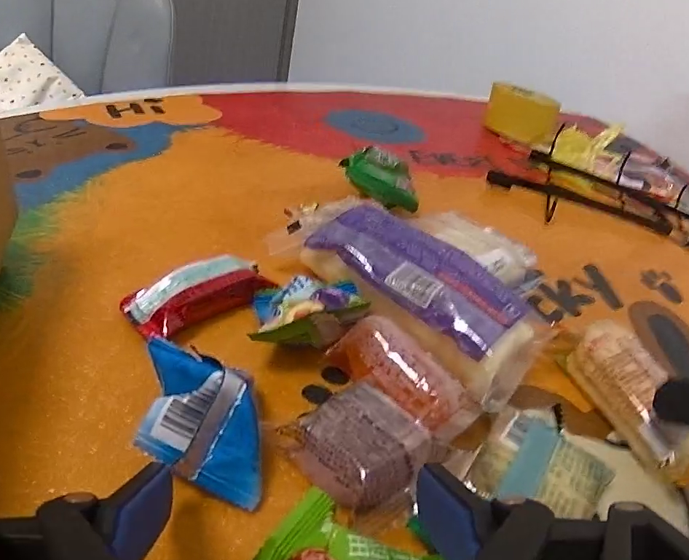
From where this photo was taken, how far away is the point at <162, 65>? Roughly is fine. 0.87 m.
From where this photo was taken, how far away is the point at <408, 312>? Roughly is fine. 0.23 m.
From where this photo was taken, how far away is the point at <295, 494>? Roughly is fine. 0.18 m.
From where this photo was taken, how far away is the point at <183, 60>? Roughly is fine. 1.84 m.
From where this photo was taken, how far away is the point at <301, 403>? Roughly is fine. 0.21 m.
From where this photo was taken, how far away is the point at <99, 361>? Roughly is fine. 0.21 m.
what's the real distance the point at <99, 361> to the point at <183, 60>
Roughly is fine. 1.90 m.
